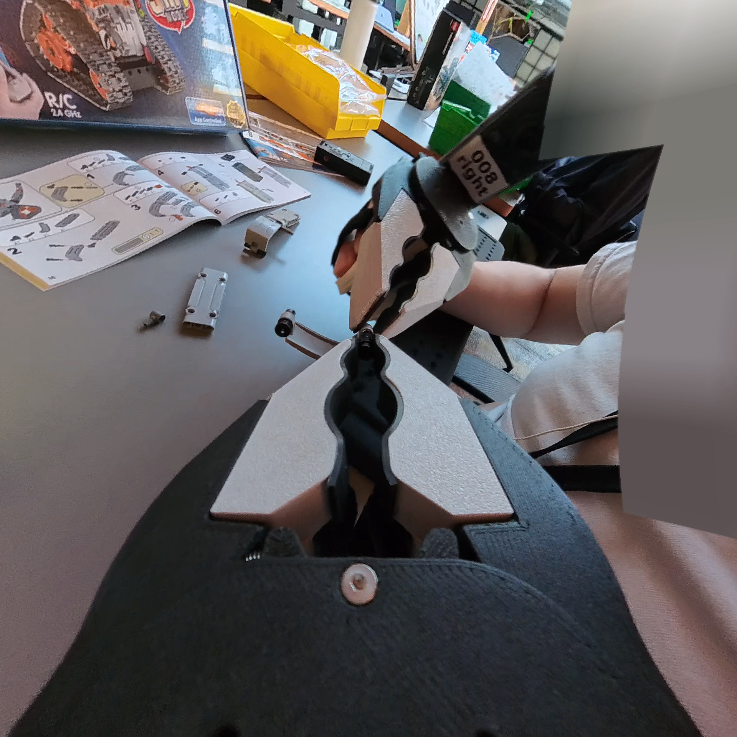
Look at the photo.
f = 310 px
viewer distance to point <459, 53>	123.5 centimetres
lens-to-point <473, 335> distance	175.7 centimetres
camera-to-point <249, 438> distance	8.2 centimetres
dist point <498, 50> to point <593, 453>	640.9 centimetres
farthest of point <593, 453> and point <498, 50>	Point <498, 50>
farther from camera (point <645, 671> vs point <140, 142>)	Point <140, 142>
